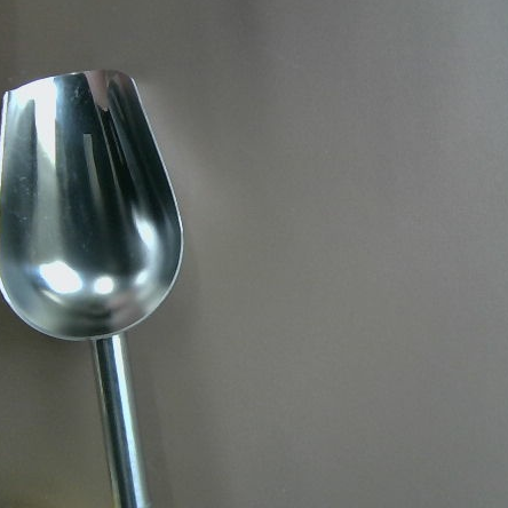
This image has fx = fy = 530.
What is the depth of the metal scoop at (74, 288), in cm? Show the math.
Actual size ≈ 8.5 cm
Endpoints: (0, 288), (169, 288)
Size in pixels = 169 − 0 = 169 px
Depth = focal length × actual size ÷ size in pixels = 530 × 8.5 ÷ 169 = 26.7 cm
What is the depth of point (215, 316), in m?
0.32
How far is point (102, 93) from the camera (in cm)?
28.9
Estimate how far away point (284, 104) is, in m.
0.31
